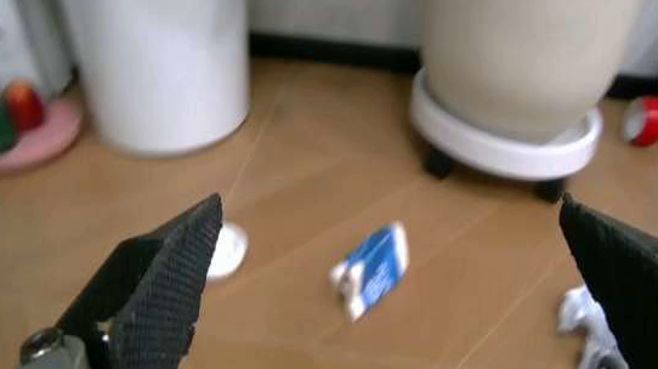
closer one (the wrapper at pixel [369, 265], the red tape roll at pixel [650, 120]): wrapper
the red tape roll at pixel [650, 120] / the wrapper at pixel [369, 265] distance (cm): 80.6
